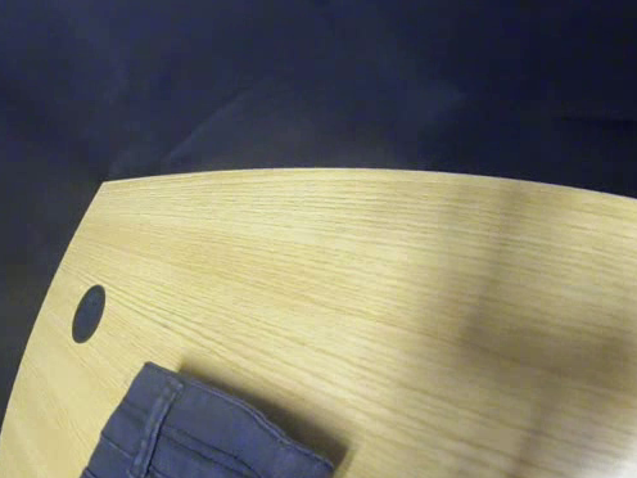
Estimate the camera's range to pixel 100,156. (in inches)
Roughly 17 in from the viewpoint.

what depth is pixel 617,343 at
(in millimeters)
Maybe 97 mm.

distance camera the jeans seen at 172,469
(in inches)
About 5 in from the camera.

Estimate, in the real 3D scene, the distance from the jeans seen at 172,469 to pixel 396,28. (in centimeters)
I get 52 cm.

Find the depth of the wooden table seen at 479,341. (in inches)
Estimated at 5 in.

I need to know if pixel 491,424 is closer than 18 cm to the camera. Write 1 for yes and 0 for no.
1

